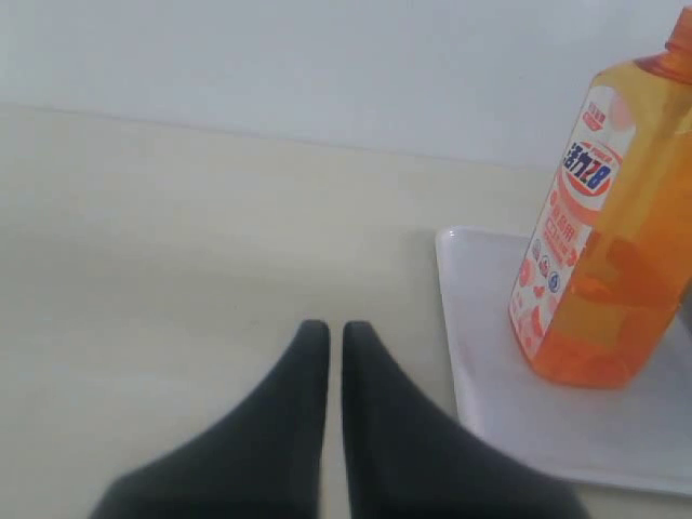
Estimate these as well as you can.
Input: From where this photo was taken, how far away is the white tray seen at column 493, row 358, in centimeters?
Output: 38.4 centimeters.
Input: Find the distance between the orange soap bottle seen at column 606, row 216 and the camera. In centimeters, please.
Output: About 31.1 centimeters.
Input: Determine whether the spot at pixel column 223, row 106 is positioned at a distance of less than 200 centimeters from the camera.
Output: Yes
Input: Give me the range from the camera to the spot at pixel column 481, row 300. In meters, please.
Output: The camera is 0.439 meters from the spot at pixel column 481, row 300.
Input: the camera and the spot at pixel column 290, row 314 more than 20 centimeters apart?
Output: Yes
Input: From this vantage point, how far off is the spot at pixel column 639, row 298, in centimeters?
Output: About 33.3 centimeters from the camera.
